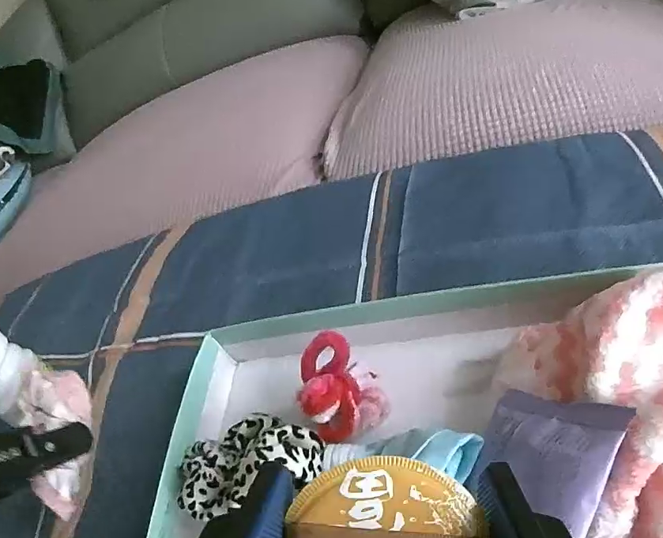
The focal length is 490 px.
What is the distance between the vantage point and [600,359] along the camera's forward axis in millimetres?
150

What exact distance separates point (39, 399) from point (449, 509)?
0.288m

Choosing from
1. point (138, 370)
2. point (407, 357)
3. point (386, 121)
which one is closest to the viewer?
point (407, 357)

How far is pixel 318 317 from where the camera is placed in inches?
9.88

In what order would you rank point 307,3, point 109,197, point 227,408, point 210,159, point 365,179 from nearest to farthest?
1. point 227,408
2. point 365,179
3. point 210,159
4. point 109,197
5. point 307,3

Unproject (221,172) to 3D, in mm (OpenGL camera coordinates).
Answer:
(-122, 108, -523)

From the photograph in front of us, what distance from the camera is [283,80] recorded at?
685 mm

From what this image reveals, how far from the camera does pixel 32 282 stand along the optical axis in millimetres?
545

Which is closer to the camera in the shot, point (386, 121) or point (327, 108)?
point (386, 121)

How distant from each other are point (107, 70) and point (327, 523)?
1.144 m

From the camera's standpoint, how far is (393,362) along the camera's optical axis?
0.790ft

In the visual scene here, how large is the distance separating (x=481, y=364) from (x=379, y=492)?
13.6cm

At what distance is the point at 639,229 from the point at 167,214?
0.444 m

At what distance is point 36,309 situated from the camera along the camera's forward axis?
0.479 m

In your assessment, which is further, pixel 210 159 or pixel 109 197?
pixel 109 197

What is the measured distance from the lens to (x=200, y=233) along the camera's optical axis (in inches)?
16.39

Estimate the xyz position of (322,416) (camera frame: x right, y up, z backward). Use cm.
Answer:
(-0.4, -6.1, -19.5)

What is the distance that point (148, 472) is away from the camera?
0.842 feet

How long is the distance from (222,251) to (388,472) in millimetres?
302

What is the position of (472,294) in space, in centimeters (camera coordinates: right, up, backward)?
(6.5, -1.1, -22.0)

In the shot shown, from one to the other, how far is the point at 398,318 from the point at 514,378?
7.3cm

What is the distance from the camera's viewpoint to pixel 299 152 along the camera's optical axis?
1.712ft

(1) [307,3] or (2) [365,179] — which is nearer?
(2) [365,179]
